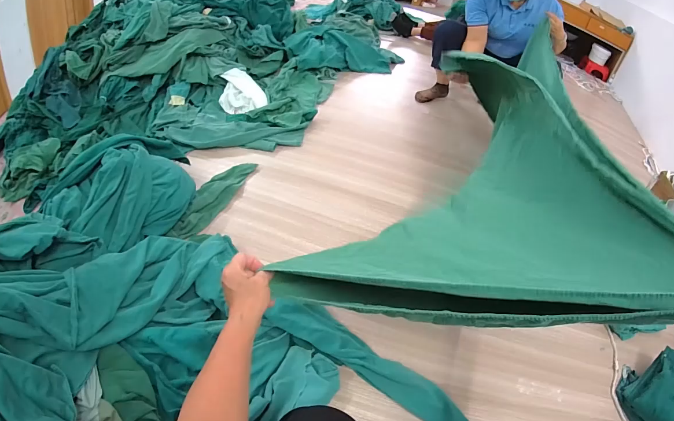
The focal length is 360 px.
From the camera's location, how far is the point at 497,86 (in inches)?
43.17

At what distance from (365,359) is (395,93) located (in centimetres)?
133.6

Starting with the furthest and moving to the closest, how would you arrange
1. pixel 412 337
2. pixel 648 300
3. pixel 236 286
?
pixel 412 337 > pixel 236 286 > pixel 648 300

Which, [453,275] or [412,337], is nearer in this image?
[453,275]

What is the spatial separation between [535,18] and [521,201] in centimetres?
97.4

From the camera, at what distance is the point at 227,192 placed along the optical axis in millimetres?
1110

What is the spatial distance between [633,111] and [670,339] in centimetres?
146.4

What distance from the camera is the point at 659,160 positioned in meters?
1.206

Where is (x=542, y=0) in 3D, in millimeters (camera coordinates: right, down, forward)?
(744, -892, 1075)

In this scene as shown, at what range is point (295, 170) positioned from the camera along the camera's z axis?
121.5 centimetres

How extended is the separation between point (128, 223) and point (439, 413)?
89.6 cm

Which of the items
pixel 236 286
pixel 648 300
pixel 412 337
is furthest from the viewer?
pixel 412 337

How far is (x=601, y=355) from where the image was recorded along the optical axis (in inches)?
28.32

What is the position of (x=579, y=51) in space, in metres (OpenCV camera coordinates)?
(1.654, -1.253, 1.965)

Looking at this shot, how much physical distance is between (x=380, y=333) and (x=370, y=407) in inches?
7.46

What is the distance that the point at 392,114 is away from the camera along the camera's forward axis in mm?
1542

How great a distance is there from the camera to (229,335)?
15.23 inches

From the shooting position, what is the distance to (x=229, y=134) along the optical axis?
1306 millimetres

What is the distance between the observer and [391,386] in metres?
0.701

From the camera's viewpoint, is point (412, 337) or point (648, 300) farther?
point (412, 337)

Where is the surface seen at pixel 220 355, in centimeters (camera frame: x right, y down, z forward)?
(-13.7, 15.3, 35.8)

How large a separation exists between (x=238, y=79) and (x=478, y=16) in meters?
1.065
